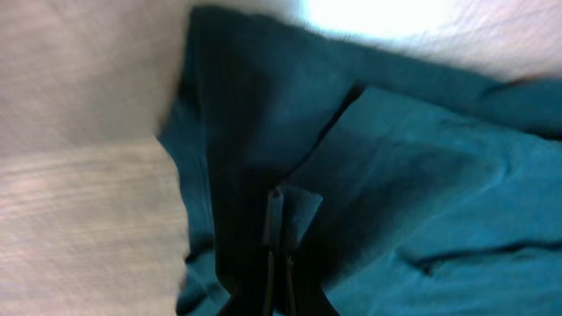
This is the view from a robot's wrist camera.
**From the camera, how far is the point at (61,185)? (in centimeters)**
About 18.5 centimeters

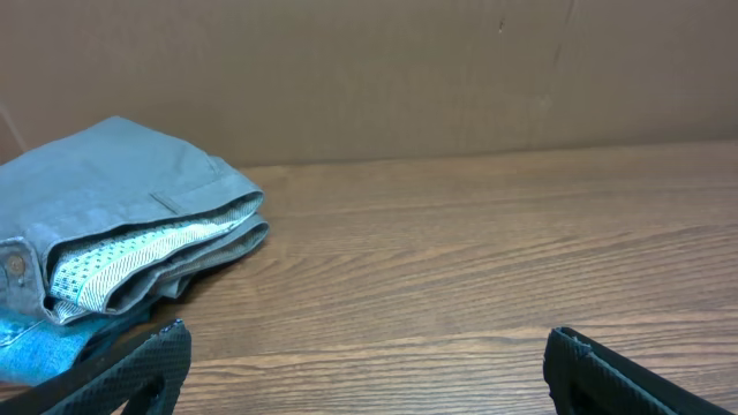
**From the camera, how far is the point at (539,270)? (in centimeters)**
About 37.7 centimeters

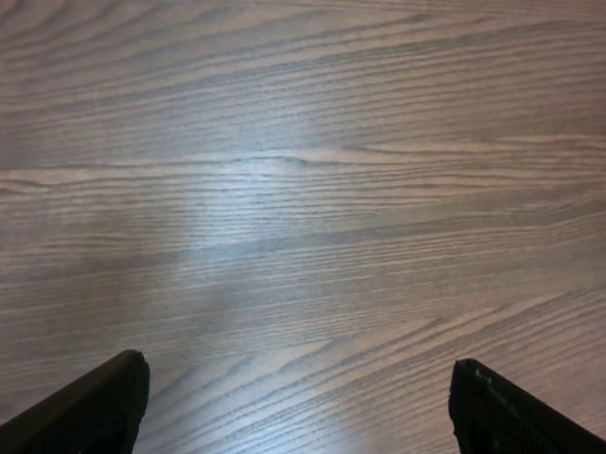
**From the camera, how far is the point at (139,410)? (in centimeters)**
About 9.3 centimeters

